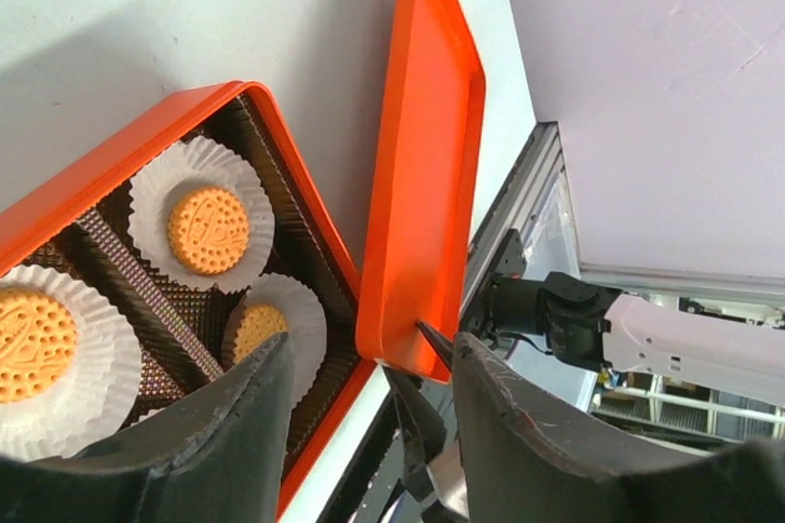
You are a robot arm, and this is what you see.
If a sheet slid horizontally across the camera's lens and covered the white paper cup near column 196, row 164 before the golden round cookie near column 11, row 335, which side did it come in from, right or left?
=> right
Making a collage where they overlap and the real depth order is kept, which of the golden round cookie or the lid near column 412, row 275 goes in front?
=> the golden round cookie
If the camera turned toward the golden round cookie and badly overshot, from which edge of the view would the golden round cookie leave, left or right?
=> right
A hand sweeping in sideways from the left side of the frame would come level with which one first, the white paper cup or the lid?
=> the white paper cup
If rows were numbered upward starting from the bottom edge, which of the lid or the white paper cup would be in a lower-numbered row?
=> the lid
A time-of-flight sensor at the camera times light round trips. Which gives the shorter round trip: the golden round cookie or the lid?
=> the golden round cookie
